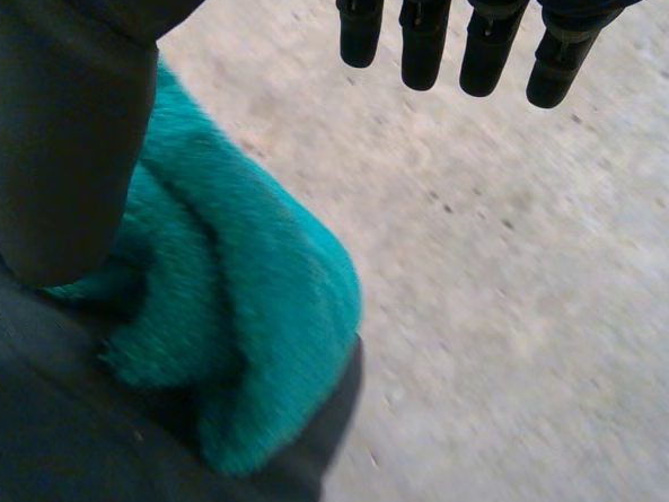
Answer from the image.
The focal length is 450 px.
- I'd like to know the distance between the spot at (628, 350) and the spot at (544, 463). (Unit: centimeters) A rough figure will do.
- ~17 cm.
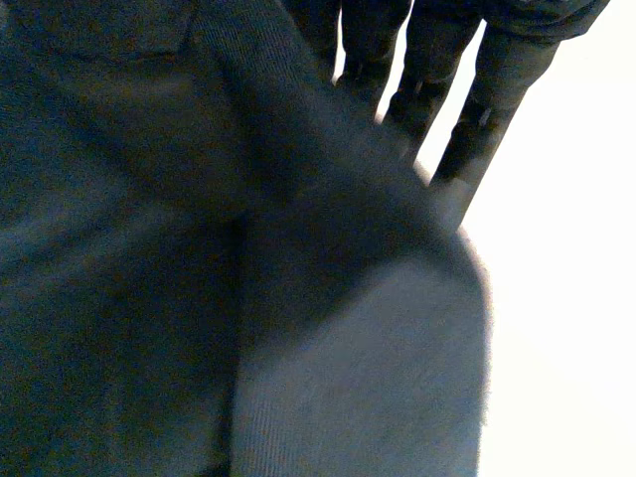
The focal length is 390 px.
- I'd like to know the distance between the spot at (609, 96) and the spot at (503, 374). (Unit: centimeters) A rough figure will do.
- ~37 cm.
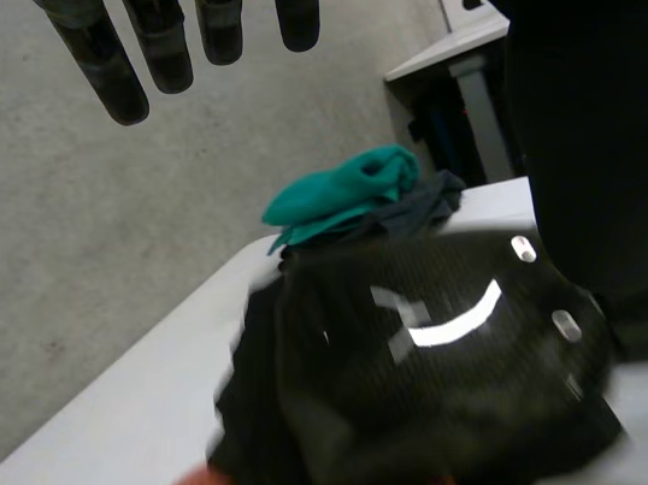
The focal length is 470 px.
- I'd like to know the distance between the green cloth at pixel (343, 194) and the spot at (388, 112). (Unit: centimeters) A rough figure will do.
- ~118 cm.
